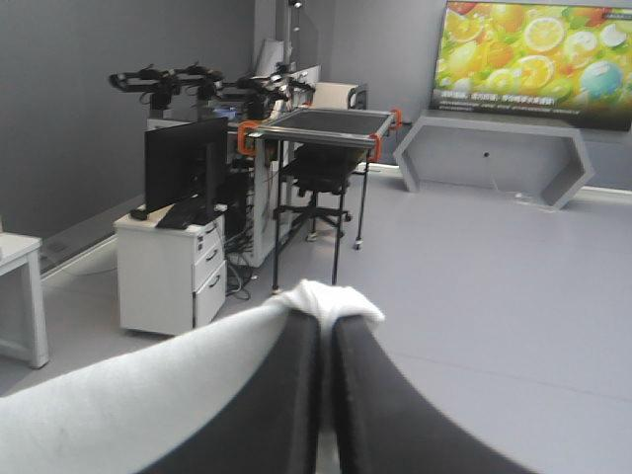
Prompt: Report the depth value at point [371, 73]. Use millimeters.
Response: 5585

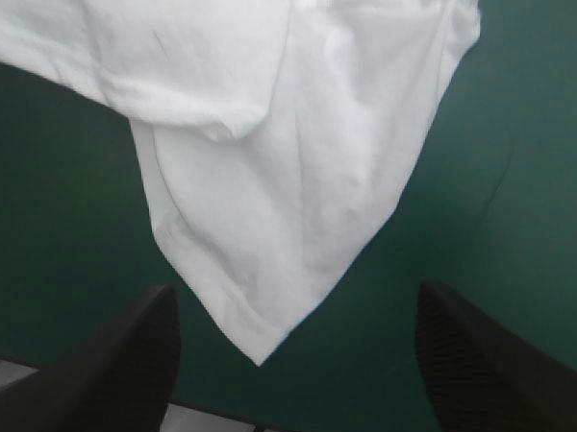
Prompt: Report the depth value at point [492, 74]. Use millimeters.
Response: 205

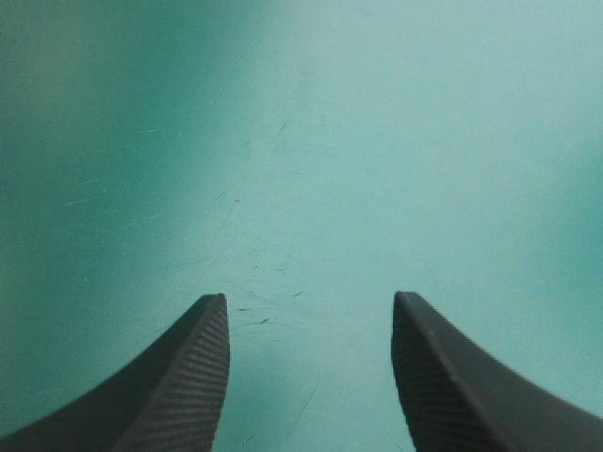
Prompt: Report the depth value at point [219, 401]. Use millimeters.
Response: 110

